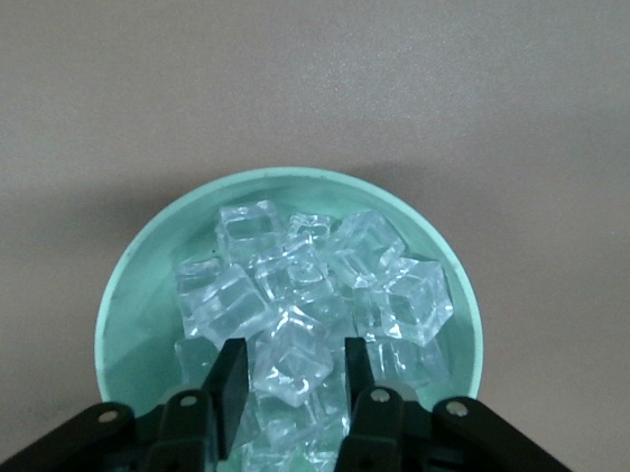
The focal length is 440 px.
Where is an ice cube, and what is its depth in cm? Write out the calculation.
Pixel: (411, 295)
Edge pixels: (402, 258), (423, 345)
Size in pixels = sqrt((423 - 402)^2 + (345 - 258)^2) = 89 px
Physical size ≈ 3.2 cm
Depth = focal length * physical size / size in pixels = 440 * 3.2 / 89 = 15.8 cm
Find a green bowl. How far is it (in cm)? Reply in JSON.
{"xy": [139, 329], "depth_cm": 16.8}
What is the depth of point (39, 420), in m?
0.210
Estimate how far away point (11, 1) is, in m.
0.185
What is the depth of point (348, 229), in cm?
17.0
